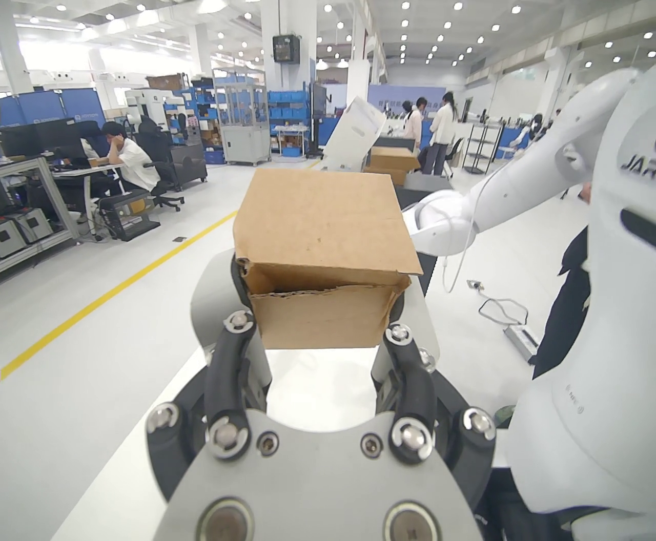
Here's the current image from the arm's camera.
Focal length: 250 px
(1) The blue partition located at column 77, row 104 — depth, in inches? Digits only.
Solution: 163.5
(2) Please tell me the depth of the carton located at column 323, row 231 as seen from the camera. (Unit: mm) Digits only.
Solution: 107
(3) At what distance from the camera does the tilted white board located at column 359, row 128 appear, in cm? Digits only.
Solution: 115.8
